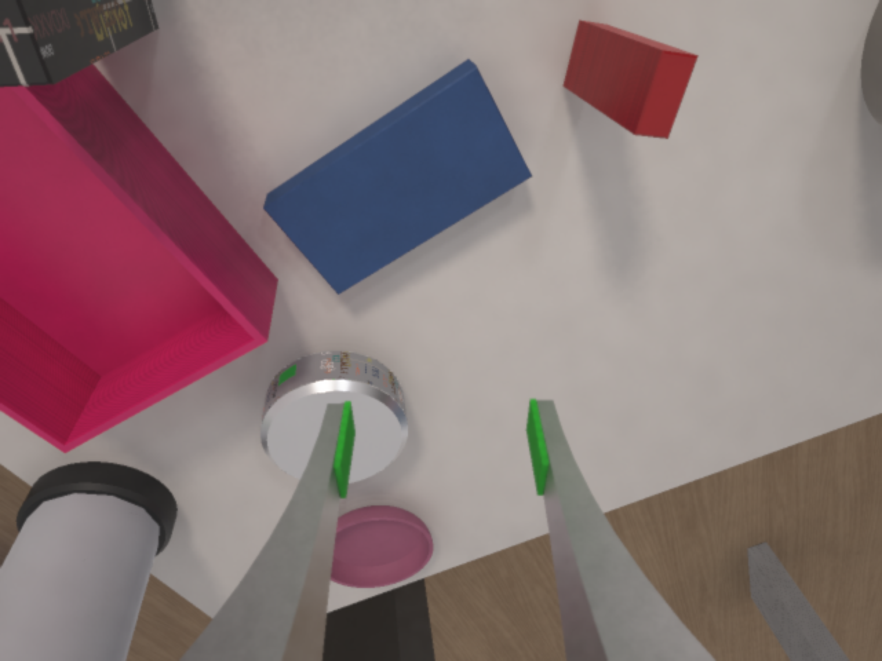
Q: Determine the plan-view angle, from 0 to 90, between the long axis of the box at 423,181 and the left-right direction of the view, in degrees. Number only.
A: 30
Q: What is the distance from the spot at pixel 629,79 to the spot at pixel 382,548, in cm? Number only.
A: 37
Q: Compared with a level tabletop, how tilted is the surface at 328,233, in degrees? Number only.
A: 0
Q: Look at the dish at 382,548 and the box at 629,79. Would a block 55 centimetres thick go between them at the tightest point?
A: nope
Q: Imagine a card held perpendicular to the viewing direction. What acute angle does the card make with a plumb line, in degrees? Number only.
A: 54
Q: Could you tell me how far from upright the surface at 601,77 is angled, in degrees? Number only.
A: 0
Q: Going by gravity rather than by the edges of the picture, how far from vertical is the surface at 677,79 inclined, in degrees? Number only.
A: 90
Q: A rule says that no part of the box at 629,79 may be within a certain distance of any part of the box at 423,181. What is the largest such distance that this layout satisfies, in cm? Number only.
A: 3
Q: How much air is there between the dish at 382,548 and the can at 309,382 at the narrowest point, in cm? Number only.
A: 6
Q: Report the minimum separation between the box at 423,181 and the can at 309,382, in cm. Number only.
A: 5
